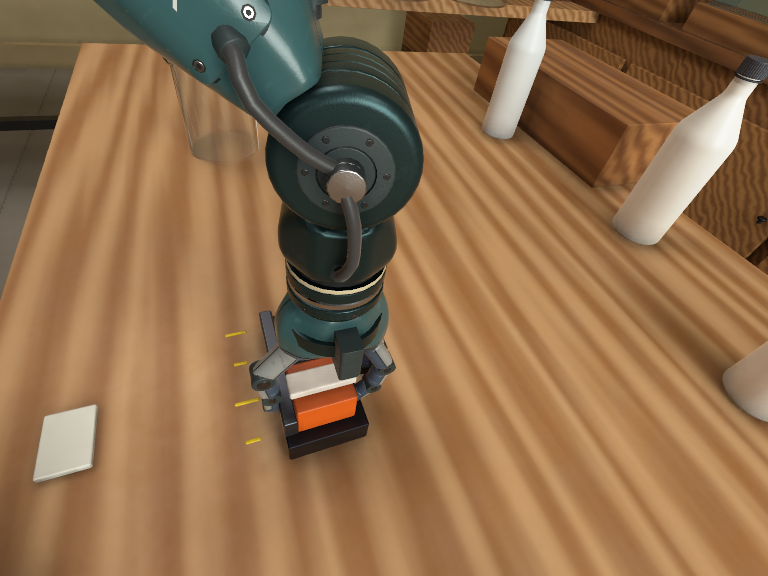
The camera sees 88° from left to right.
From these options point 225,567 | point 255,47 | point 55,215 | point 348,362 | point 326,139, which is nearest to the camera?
point 255,47

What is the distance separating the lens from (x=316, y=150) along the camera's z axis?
146 millimetres

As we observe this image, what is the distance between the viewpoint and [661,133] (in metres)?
0.699

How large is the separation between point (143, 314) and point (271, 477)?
226 millimetres

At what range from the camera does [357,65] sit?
6.02 inches

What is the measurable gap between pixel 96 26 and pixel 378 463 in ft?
11.592

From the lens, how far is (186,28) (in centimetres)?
12.0

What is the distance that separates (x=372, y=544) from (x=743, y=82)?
2.139 feet

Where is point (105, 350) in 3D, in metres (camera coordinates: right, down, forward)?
(-0.270, 0.061, 0.387)

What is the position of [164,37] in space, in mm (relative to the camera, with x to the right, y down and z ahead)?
(-67, -77, 122)

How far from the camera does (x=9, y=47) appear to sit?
2.510 metres

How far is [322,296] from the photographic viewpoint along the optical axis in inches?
8.52

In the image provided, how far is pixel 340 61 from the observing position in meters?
0.155

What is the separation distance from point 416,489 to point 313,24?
333mm

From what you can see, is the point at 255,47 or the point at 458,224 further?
the point at 458,224

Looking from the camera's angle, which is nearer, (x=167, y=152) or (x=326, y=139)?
(x=326, y=139)

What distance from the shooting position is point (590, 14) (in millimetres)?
2022

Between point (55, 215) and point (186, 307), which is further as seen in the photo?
point (55, 215)

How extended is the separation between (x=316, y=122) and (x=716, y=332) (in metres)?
0.603

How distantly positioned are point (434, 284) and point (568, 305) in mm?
177

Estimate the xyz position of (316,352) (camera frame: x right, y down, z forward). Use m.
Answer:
(-0.042, 0.041, 0.250)

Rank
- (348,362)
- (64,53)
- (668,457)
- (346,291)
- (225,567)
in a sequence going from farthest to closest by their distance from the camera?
1. (64,53)
2. (668,457)
3. (225,567)
4. (348,362)
5. (346,291)

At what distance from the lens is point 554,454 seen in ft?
1.229
